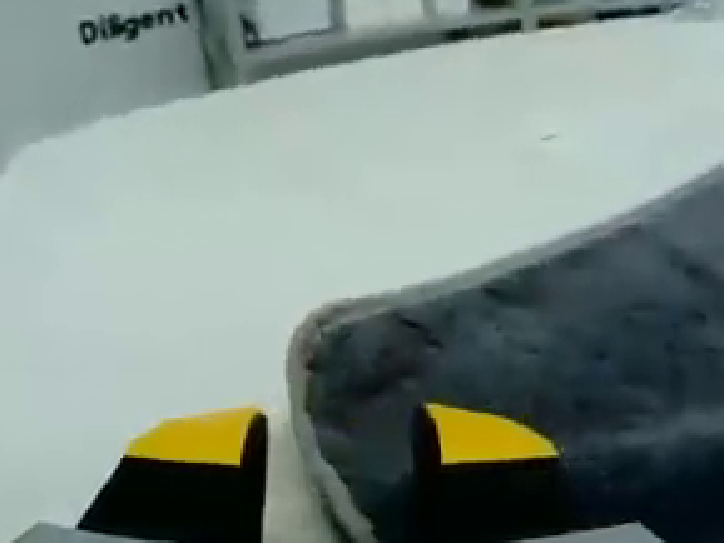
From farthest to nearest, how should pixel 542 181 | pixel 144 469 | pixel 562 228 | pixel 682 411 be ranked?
pixel 542 181 > pixel 562 228 > pixel 682 411 > pixel 144 469

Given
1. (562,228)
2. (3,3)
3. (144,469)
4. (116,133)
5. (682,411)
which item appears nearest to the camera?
(144,469)

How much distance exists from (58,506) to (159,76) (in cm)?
243.7

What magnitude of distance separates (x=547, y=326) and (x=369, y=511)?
0.10 metres

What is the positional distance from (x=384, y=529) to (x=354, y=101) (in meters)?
0.55

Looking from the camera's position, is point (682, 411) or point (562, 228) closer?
point (682, 411)

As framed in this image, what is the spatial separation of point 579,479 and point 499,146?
12.32 inches

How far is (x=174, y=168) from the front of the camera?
1.488 feet

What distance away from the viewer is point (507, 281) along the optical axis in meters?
0.21

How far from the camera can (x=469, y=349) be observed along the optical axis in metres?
0.18

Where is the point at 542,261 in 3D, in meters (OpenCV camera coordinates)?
(0.080, -0.002, 0.227)

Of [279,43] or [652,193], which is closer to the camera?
[652,193]

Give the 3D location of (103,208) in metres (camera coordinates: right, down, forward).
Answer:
(-0.205, -0.044, 0.387)

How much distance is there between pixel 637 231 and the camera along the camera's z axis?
0.24 meters

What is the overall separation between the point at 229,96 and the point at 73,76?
175.0cm

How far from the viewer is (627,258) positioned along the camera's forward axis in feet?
0.73

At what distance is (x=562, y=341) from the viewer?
0.18m

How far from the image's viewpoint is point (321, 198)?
349mm

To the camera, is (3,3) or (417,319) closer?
(417,319)

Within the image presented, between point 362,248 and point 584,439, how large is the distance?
166 millimetres

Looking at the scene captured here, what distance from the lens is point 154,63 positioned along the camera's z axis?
2.18 metres

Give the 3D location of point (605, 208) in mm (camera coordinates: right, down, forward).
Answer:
(139, -31, 280)

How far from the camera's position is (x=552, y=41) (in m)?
0.91
